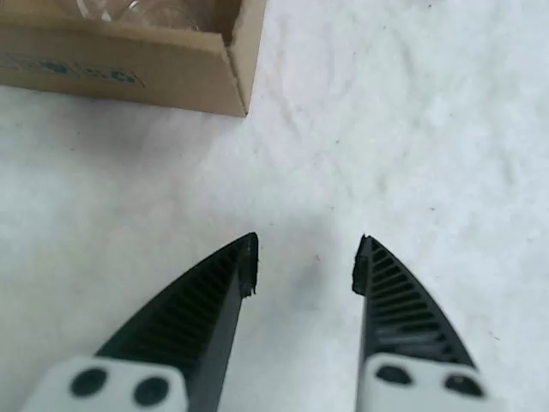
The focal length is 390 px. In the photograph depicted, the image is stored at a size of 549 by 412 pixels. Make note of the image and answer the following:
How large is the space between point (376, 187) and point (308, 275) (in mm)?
44

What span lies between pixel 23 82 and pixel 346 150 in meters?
0.138

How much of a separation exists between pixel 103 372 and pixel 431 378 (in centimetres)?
6.3

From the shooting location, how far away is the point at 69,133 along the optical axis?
164mm

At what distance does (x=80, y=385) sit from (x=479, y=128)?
15.9 centimetres

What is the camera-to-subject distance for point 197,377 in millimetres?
79

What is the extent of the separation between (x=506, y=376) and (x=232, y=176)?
12.9cm

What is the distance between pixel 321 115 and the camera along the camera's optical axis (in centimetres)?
16.0

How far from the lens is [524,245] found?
15.0 centimetres

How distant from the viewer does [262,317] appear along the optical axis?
150 mm

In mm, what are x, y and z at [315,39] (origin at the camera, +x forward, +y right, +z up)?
(164, 14, 70)

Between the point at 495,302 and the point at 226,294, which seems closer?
the point at 226,294

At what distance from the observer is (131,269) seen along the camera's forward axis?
156 millimetres

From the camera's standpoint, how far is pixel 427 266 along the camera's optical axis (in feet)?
0.493

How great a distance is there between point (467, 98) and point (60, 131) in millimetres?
170

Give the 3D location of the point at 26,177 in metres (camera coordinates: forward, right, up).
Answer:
(0.163, -0.107, 0.012)

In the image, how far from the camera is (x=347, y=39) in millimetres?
163

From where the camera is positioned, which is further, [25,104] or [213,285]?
[25,104]

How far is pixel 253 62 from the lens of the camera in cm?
15.2

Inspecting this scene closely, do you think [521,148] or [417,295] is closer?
[417,295]

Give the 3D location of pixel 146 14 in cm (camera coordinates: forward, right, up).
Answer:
(16.4, -5.7, 8.1)
